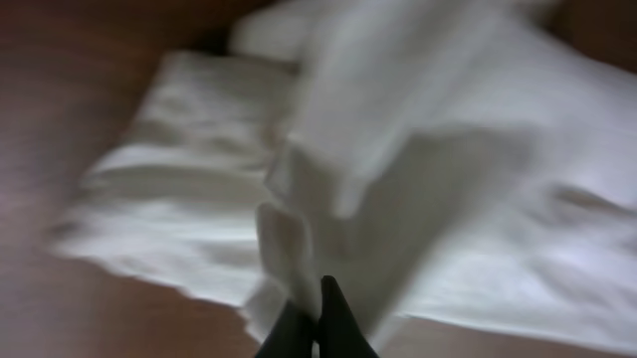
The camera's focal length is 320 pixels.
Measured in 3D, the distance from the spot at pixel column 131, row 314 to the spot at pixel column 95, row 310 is 2 cm.
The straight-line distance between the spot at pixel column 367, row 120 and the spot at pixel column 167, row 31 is 9 cm.
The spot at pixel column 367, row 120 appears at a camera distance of 15 cm.
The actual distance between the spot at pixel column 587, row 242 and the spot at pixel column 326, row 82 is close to 20 cm.
